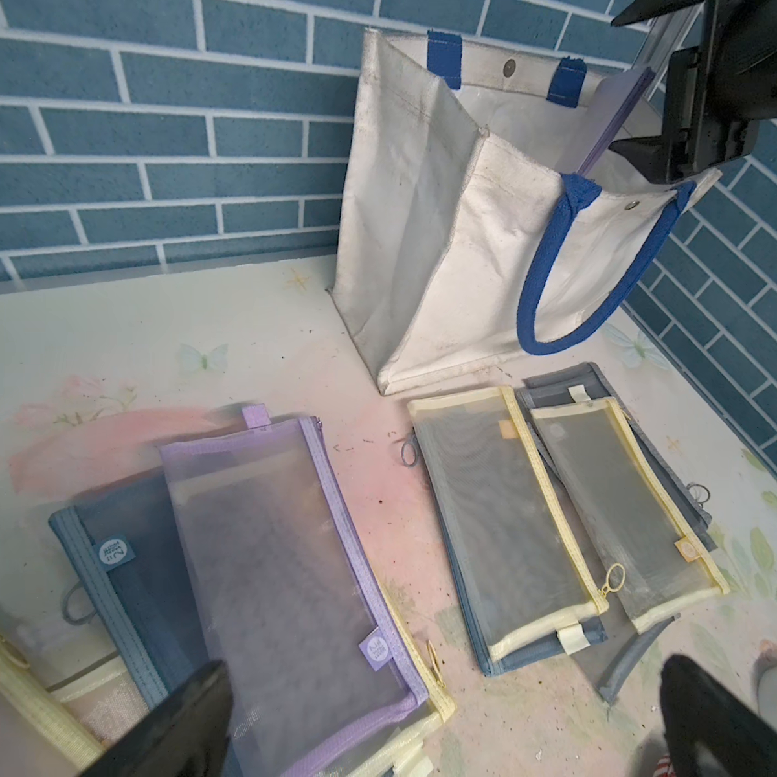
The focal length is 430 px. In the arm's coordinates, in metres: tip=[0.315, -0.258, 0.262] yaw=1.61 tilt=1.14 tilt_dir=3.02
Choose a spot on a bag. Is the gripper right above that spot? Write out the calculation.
Bag: pixel (461, 276)
Where the gripper would land: (327, 731)
Offset right in the image ≈ 0.054 m
Offset up in the image ≈ 0.296 m
Image right, in the arm's axes = (cos(yaw), sin(yaw)) = (cos(1.61), sin(1.61)) = (-0.039, 0.999)
Image up, in the arm's axes = (-sin(yaw), cos(yaw)) = (-0.999, -0.039)
Move = offset right * image right + offset up * image up = 0.054 * (-0.039, 0.999) + 0.296 * (-0.999, -0.039) = (-0.298, 0.042) m
Goal = tip + move = (0.315, -0.258) + (-0.298, 0.042) = (0.017, -0.216) m
Distance to move = sqrt((-0.298)^2 + 0.042^2) = 0.301 m
Lined up (within 0.02 m)? 0.301 >= 0.02, so no
